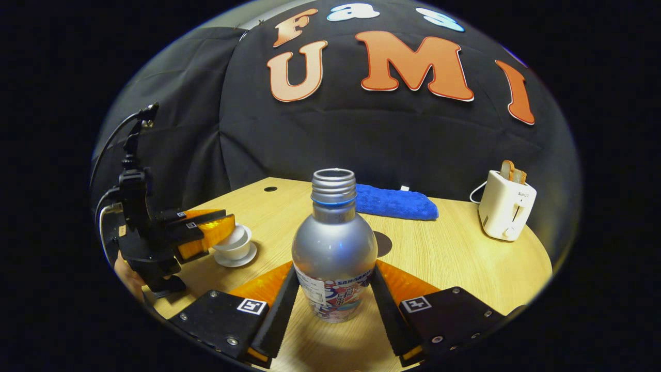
### Need the farther of the surface at column 365, row 255 and the teacup at column 235, row 247 from the camera.
A. the surface at column 365, row 255
B. the teacup at column 235, row 247
B

### Need the farther of the surface at column 440, row 234 and the surface at column 192, row 199 from the camera.
A. the surface at column 440, row 234
B. the surface at column 192, row 199
B

### Need the farther of the surface at column 294, row 100 and the surface at column 353, row 94 from the camera.
A. the surface at column 353, row 94
B. the surface at column 294, row 100
B

### Need the farther of the surface at column 267, row 230 and the surface at column 416, row 158 from the camera.
A. the surface at column 416, row 158
B. the surface at column 267, row 230
A

### Quick check: how far is the surface at column 416, row 158 from the teacup at column 235, row 247?
A. 267 millimetres
B. 760 millimetres
C. 536 millimetres
D. 378 millimetres
C

### Say how far the surface at column 267, row 230 is from the surface at column 192, row 199.
A. 967 millimetres
B. 422 millimetres
C. 279 millimetres
D. 639 millimetres
D

